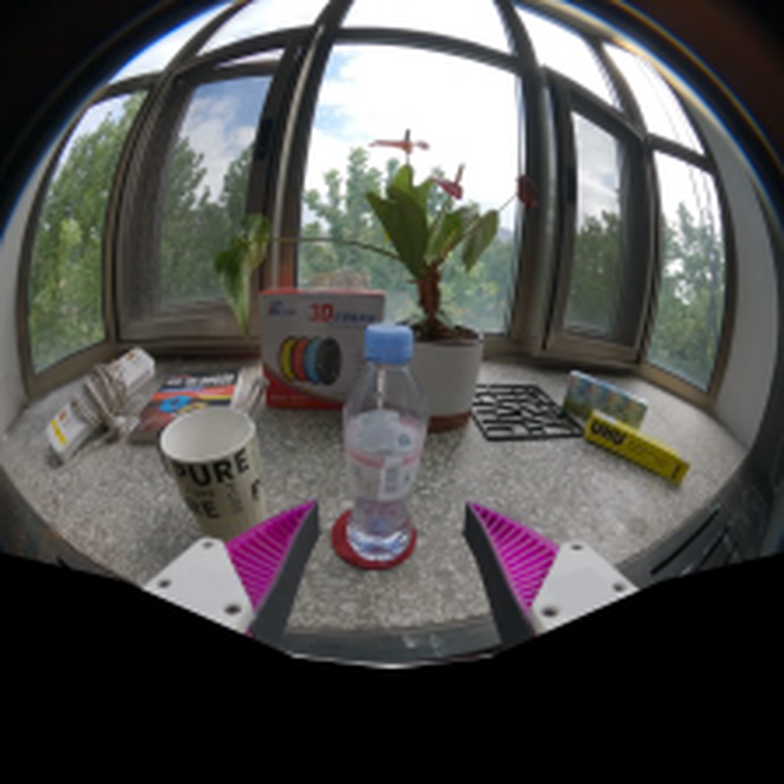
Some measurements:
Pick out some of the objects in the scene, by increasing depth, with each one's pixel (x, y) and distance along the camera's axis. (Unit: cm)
1. white power strip: [579, 582]; 6.4 cm
2. white power strip: [204, 579]; 6.5 cm
3. clear plastic water bottle: [386, 418]; 20.0 cm
4. white paper cup: [218, 418]; 25.8 cm
5. red round coaster: [341, 544]; 27.9 cm
6. potted plant: [446, 362]; 45.4 cm
7. 3D printer filament box: [313, 341]; 49.2 cm
8. book: [180, 393]; 49.9 cm
9. small blue box: [582, 393]; 57.8 cm
10. black lattice mat: [498, 411]; 58.8 cm

